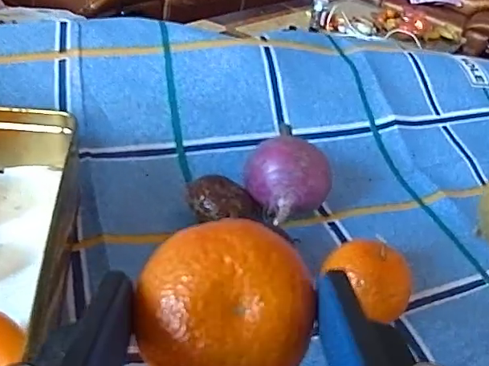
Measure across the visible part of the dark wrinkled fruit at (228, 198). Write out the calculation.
True size ≈ 3.9 cm
Opposite edges: (186, 199), (254, 198)
Size in pixels = √((254 − 186)² + (199 − 198)²) = 68 px
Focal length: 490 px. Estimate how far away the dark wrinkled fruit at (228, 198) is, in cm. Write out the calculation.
Depth = focal length × true size ÷ size in pixels = 490 × 3.9 ÷ 68 = 28.1 cm
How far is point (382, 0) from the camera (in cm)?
305.9
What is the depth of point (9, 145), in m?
0.28
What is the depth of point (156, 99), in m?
0.34
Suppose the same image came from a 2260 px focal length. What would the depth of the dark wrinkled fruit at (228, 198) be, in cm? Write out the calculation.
Depth = focal length × true size ÷ size in pixels = 2260 × 3.9 ÷ 68 = 129.6 cm
